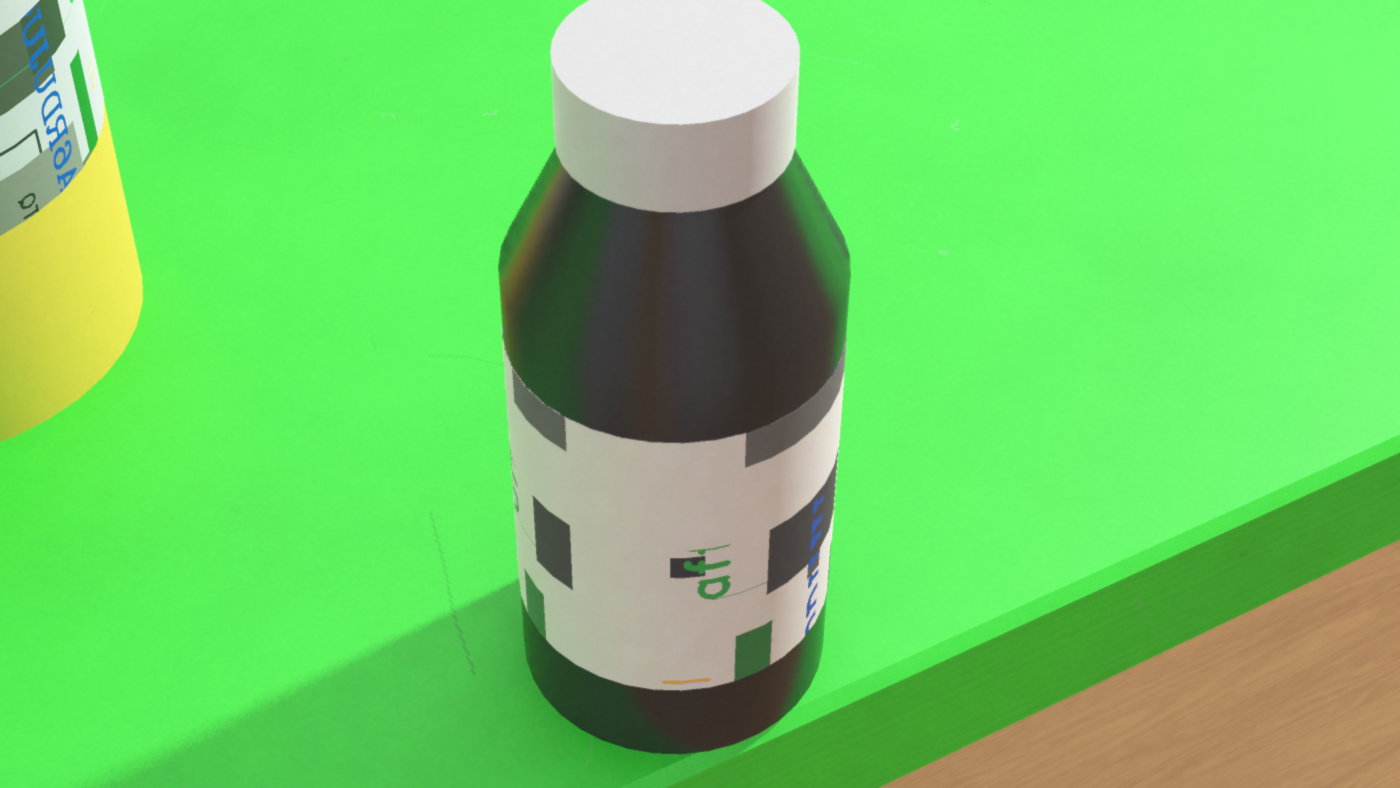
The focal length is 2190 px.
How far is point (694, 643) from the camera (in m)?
0.305
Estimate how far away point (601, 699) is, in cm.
31.7
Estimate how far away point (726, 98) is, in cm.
25.7
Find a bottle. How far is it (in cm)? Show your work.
Pixel: (674, 378)
Endpoints: (505, 377), (843, 377)
Span in pixels = 843 - 505 = 338 px
Actual span ≈ 4.4 cm
Distance = focal length * actual span / span in pixels = 2190 * 4.4 / 338 = 28.5 cm
